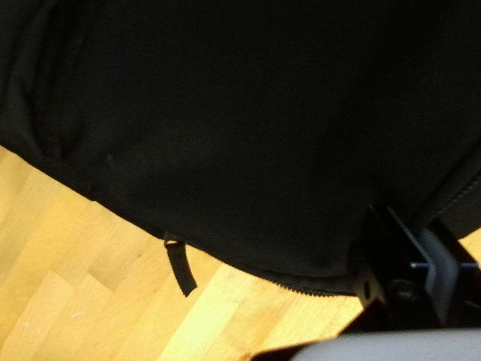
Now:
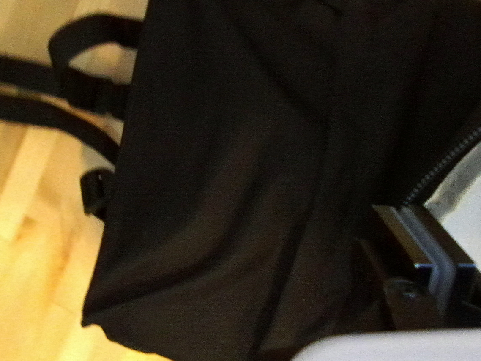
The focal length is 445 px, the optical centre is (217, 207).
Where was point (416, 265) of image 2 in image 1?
on the gripper
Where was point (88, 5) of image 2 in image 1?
out of view
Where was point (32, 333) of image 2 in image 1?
out of view
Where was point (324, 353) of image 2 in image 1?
on the gripper
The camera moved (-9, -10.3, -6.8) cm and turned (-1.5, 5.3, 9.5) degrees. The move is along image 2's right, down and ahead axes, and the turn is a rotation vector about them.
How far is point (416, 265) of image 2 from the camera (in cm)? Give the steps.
Match in image 1: it moves with the camera, so can't triangulate
Estimated depth ≈ 11.9 cm
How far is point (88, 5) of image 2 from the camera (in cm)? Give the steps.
Match in image 1: out of view, so can't triangulate
Estimated depth ≈ 39.4 cm
